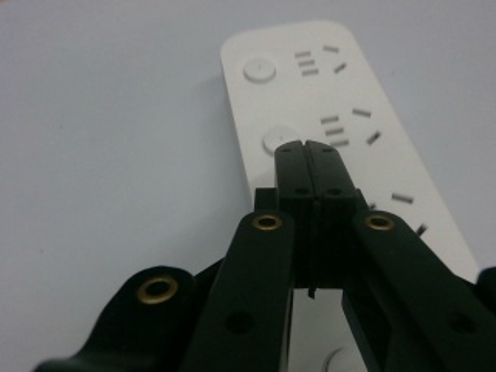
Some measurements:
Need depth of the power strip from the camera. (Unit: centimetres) About 15.1 centimetres.
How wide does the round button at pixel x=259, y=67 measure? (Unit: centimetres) About 1.4 centimetres.
